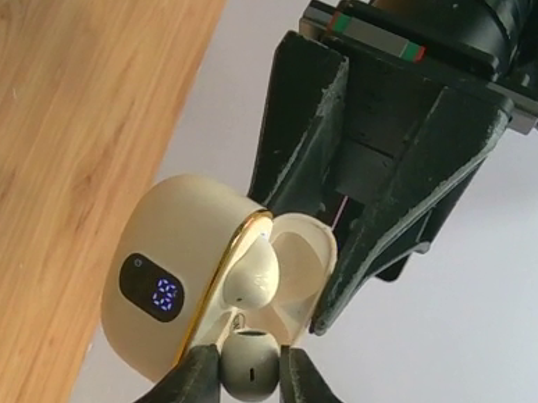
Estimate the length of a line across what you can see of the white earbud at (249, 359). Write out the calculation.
Actual size ≈ 1.7 cm
Edge pixels: (248, 402), (251, 330)
Size in pixels = √((251 - 248)² + (402 - 330)²) = 72 px
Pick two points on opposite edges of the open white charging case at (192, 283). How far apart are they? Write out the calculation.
Actual size ≈ 5.5 cm
Edge pixels: (114, 254), (308, 327)
Size in pixels = √((308 - 114)² + (327 - 254)²) = 207 px
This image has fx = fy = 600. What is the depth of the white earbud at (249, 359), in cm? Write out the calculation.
Distance = focal length · actual size / size in pixels = 600 · 1.7 / 72 = 14.2 cm
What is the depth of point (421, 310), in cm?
61.8
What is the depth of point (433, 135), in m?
0.17
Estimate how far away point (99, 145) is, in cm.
48.3
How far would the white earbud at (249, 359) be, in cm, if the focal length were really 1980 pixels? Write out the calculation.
Distance = focal length · actual size / size in pixels = 1980 · 1.7 / 72 = 46.8 cm
